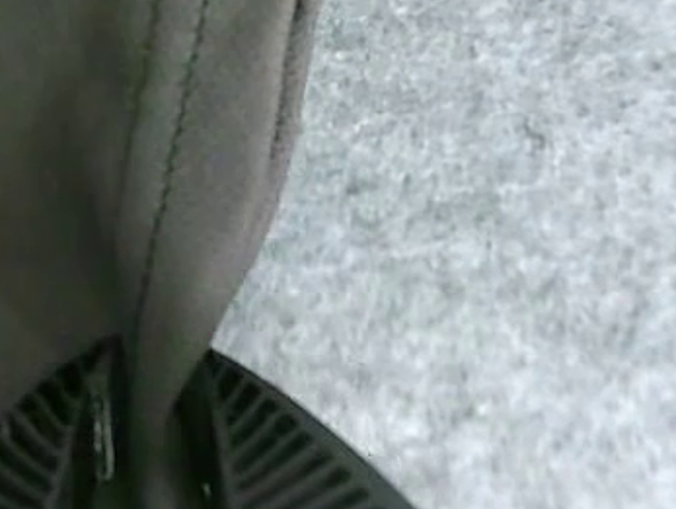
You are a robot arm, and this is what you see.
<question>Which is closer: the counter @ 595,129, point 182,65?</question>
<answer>It looks like point 182,65 is nearer.</answer>
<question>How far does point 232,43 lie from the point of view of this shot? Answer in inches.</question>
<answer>It's about 4.9 in away.</answer>
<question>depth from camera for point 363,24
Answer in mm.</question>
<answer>It's about 148 mm away.</answer>
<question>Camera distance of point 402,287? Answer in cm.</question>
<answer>It's roughly 14.8 cm from the lens.</answer>
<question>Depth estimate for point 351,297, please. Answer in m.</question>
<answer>Roughly 0.147 m.</answer>
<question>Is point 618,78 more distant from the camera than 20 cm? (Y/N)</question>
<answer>N</answer>
